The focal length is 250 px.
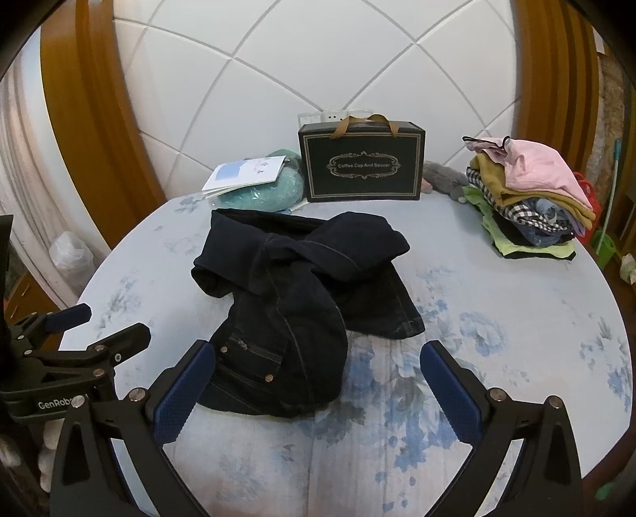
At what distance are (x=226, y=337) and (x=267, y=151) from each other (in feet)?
2.29

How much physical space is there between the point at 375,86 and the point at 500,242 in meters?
0.62

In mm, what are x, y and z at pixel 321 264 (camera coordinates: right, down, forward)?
(3, 6, 232)

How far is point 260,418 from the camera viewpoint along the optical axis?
0.25 m

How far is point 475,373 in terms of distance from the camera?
258mm

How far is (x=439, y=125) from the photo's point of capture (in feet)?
2.37

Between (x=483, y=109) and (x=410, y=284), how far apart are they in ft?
2.71

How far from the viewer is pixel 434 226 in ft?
1.62

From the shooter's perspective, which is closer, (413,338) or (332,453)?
(332,453)

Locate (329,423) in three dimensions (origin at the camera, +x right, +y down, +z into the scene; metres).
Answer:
(0.014, 0.197, 0.245)

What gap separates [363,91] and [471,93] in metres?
0.42

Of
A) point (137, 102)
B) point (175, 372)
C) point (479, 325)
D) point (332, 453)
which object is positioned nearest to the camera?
point (175, 372)

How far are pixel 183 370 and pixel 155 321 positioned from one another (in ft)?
1.33

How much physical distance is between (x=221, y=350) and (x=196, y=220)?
439 millimetres

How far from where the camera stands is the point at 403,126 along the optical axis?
46.7cm

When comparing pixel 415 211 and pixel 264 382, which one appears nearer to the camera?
pixel 264 382

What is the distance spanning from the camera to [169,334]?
357 millimetres

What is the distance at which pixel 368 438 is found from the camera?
0.741ft

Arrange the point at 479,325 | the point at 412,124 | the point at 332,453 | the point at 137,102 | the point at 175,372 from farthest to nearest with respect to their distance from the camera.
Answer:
1. the point at 137,102
2. the point at 412,124
3. the point at 479,325
4. the point at 332,453
5. the point at 175,372

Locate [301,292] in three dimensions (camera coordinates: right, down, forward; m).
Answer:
(-0.016, 0.034, 0.239)

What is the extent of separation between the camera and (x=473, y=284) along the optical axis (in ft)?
1.21

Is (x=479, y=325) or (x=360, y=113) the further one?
(x=360, y=113)

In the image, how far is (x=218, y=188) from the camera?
51.4 centimetres
